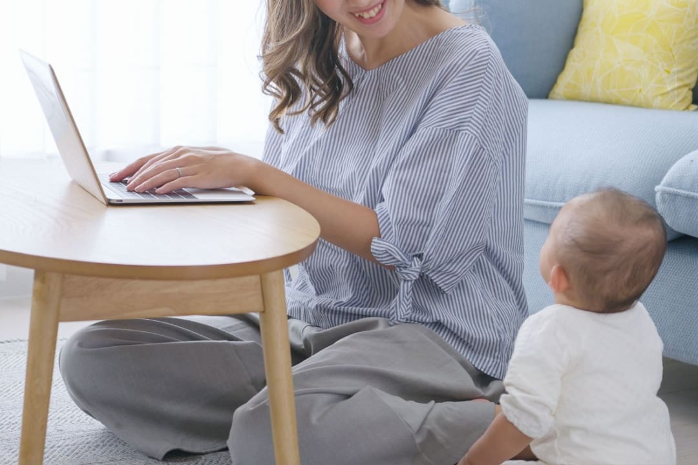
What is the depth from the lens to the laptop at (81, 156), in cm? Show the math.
Edge pixels: (19, 51), (255, 200)
True size across the line of sight ≈ 40.0 cm
Size in pixels = √((255 - 19)² + (200 - 51)²) = 279 px
Focal length ≈ 1900 px
Distance = focal length · true size / size in pixels = 1900 · 40.0 / 279 = 272.4 cm
